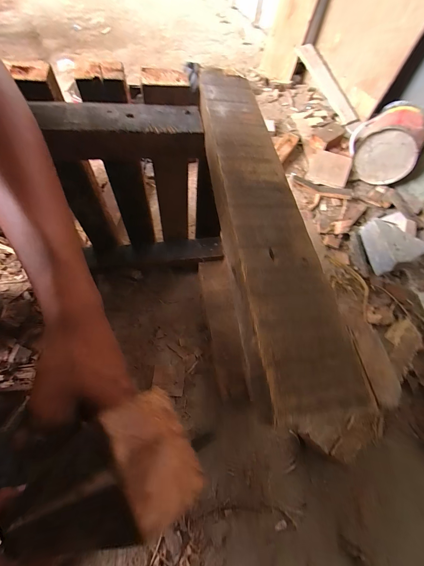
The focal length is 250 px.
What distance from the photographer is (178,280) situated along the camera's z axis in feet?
1.906

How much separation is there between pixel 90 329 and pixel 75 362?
27 millimetres

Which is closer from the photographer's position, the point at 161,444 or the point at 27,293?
the point at 161,444

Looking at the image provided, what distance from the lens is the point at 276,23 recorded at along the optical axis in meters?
1.014

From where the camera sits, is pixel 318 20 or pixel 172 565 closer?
pixel 172 565

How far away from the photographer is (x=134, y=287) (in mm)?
580

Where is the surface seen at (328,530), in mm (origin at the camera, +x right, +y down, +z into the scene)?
(190, 403, 399)

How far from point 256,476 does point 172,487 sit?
0.405 metres

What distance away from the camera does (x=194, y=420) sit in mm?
461

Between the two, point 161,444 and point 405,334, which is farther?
point 405,334

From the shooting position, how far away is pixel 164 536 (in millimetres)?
388

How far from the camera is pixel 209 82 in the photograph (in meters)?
0.286

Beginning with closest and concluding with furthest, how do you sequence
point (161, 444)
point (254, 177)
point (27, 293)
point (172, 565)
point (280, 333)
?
1. point (161, 444)
2. point (280, 333)
3. point (254, 177)
4. point (172, 565)
5. point (27, 293)

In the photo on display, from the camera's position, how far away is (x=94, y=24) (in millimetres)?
1217

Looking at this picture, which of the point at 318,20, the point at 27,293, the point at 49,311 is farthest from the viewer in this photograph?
the point at 318,20

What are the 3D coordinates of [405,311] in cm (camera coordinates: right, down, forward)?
(44.0, 6.4, 55.9)

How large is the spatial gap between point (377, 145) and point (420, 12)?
0.380m

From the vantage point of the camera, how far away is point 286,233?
7.56 inches

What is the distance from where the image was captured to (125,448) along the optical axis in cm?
10.9

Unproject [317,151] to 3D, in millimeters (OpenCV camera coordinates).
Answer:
(343, -428, 801)

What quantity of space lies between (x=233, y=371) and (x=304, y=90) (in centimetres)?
113.0

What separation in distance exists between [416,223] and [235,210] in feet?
2.415

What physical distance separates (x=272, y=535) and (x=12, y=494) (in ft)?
1.240
